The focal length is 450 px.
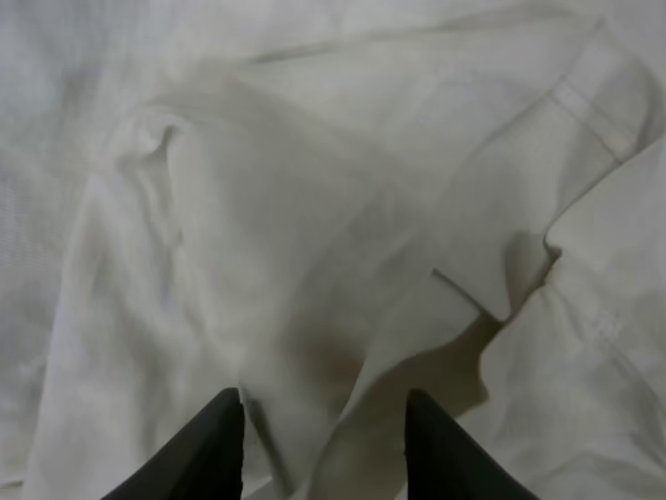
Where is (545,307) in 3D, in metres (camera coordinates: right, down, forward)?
(0.062, 0.017, 0.131)

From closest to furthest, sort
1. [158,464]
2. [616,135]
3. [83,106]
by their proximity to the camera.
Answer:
1. [158,464]
2. [83,106]
3. [616,135]

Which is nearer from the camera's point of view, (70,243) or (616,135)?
(70,243)

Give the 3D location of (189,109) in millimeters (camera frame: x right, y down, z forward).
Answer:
(-31, -30, 97)

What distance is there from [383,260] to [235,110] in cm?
5.0

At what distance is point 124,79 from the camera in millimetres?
93

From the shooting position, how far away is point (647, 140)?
0.419ft

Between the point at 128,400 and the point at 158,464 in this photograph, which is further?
the point at 128,400

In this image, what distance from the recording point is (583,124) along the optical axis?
0.121 m

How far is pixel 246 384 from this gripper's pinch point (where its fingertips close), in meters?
0.022

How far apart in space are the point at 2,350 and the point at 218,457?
0.201ft

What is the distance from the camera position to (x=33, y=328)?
0.099 m

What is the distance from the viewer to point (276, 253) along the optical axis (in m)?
0.105

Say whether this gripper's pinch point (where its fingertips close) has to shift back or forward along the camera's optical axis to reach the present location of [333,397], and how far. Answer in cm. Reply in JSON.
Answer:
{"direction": "forward", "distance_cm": 2.0}

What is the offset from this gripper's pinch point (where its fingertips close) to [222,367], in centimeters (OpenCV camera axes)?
(-2.4, -0.6, 1.1)

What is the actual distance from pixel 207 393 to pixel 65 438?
3.4 centimetres

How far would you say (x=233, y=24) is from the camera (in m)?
0.096

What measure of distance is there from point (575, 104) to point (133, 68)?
0.359 ft

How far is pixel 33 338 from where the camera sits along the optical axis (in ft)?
0.326

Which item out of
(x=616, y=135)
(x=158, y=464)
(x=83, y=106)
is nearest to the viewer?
(x=158, y=464)

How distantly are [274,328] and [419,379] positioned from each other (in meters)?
0.044

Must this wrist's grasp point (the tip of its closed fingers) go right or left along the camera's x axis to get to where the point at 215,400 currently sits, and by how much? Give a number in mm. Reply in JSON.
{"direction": "left", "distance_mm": 20}

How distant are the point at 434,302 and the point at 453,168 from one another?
3.5 cm

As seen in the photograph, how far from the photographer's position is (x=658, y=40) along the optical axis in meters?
0.122

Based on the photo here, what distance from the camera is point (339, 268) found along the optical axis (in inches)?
4.34

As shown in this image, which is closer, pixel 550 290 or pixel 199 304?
pixel 199 304

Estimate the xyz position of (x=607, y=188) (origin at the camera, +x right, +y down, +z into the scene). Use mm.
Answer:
(77, -17, 127)
